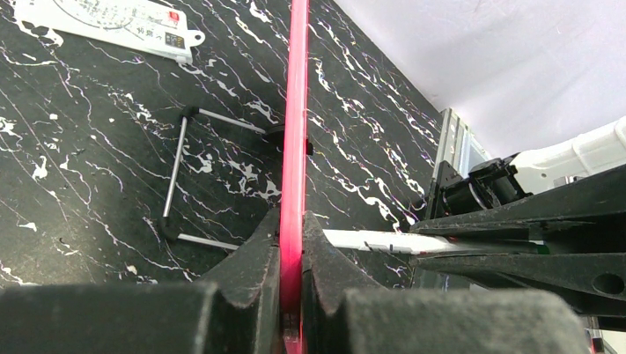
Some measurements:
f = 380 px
Q: How far back from the lens is the surface at column 450, row 221?
A: The camera is 19.1 cm from the surface at column 450, row 221.
Q: How far is it from the surface at column 246, row 148 over to the surface at column 530, row 18?
A: About 60.7 cm.
Q: Is the surface at column 188, row 148 in front of the surface at column 530, row 18, as seen from the camera?
A: Yep.
